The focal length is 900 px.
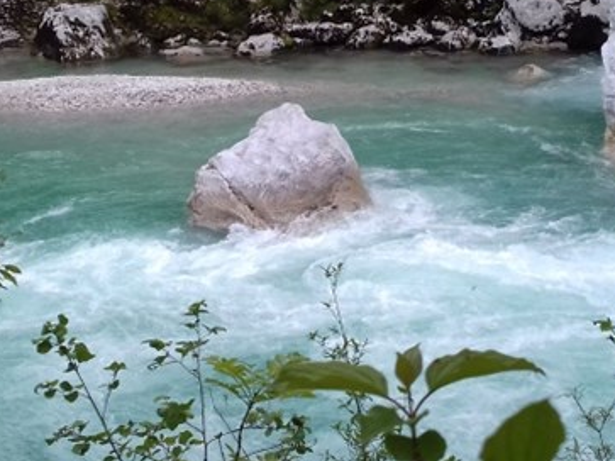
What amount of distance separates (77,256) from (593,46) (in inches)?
445

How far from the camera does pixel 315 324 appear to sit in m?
5.93

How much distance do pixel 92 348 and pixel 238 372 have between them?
147 inches

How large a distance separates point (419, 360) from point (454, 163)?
8898 millimetres

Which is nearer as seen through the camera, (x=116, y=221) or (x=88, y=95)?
(x=116, y=221)

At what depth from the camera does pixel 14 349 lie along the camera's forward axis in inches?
230

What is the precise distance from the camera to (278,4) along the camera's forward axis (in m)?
19.1

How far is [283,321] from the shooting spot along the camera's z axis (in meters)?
5.96

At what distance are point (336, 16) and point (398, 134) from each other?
8311 mm

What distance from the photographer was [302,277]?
669 centimetres

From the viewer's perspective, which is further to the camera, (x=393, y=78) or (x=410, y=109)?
(x=393, y=78)

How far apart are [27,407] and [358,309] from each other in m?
2.17

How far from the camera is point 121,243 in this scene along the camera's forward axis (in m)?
7.60

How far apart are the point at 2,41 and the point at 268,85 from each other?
772 cm

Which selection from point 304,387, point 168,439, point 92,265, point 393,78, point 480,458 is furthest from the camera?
point 393,78

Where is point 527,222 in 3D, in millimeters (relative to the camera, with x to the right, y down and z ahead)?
(1866, -65, 7541)

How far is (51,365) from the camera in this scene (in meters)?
5.65

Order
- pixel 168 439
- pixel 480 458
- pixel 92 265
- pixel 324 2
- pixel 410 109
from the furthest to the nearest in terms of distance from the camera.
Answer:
pixel 324 2
pixel 410 109
pixel 92 265
pixel 168 439
pixel 480 458

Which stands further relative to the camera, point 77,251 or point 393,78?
point 393,78

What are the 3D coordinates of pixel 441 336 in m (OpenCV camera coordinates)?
(0.83, 0.66, 5.56)

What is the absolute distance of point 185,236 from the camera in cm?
769

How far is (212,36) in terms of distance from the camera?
1893 centimetres

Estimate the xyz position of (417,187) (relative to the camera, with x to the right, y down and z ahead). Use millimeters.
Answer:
(1067, -419, 8639)
